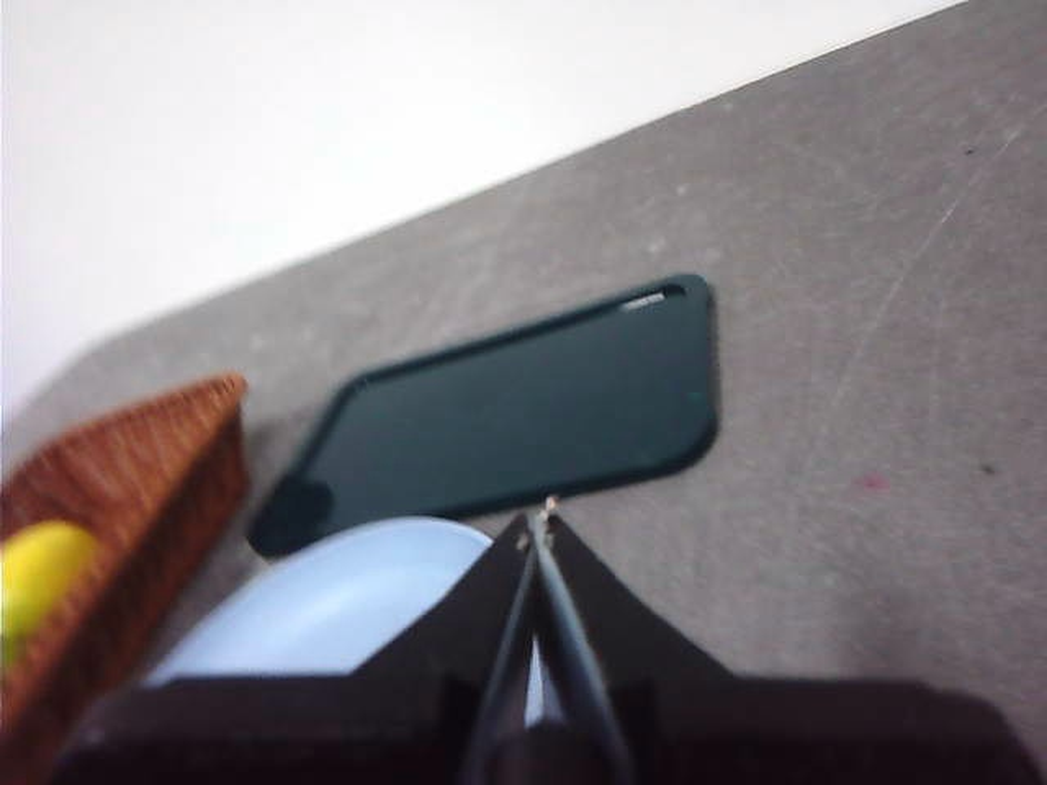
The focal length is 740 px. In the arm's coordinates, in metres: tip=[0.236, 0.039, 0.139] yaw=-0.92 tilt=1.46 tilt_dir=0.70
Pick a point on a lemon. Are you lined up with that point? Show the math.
Lemon: pixel (44, 556)
Going straight down, the gripper lands: below the picture
Offset right in the picture ≈ -0.309 m
Offset up in the picture ≈ 0.209 m
Picture right, in the arm's axes = (cos(yaw), sin(yaw)) = (cos(-0.92), sin(-0.92)) = (0.606, -0.796)
Picture up, in the arm's axes = (-sin(yaw), cos(yaw)) = (0.796, 0.606)
Move = offset right * picture right + offset up * picture up = -0.309 * (0.606, -0.796) + 0.209 * (0.796, 0.606) = (-0.021, 0.373) m
Goal = tip + move = (0.236, 0.039) + (-0.021, 0.373) = (0.215, 0.412) m
Distance to move = sqrt((-0.021)^2 + 0.373^2) = 0.374 m
Lined up (within 0.02 m)? 0.374 >= 0.02, so no
